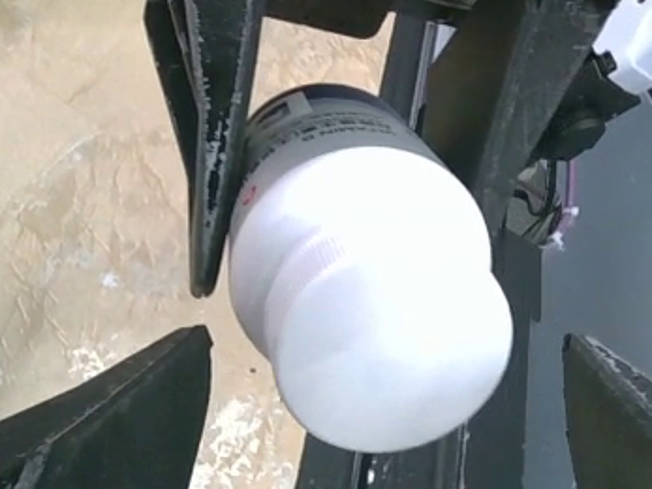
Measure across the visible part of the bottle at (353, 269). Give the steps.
Actual size: about 4.7 cm
Opposite edges: (243, 325), (477, 208)
Size in the image = sqrt((477 - 243)^2 + (325 - 208)^2) = 262 px
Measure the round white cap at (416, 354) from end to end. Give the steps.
Actual size: about 3.8 cm
Opposite edges: (271, 354), (508, 354)
Size in the image = 508 - 271 = 237 px
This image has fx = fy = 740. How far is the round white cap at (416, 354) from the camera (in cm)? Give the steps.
Distance = focal length * actual size / size in the image = 740 * 3.8 / 237 = 11.9 cm
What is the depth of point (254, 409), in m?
0.38
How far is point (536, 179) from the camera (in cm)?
59.2
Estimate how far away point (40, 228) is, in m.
0.34
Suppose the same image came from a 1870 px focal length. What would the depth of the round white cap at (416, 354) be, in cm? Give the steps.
Distance = focal length * actual size / size in the image = 1870 * 3.8 / 237 = 30.0 cm
